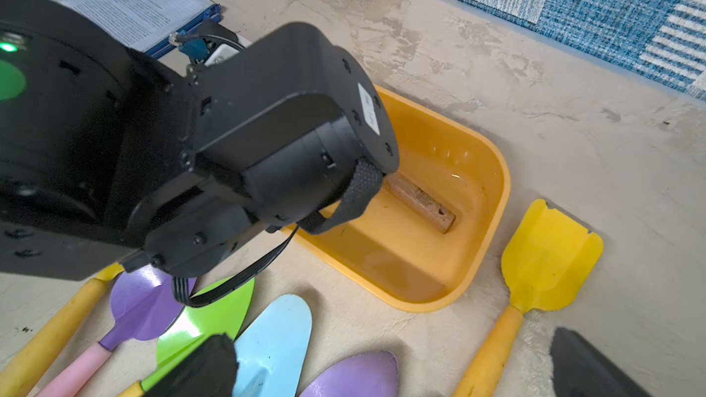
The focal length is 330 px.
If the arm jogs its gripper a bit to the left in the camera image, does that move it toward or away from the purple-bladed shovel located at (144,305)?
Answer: toward
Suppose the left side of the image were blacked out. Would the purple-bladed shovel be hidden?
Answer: yes
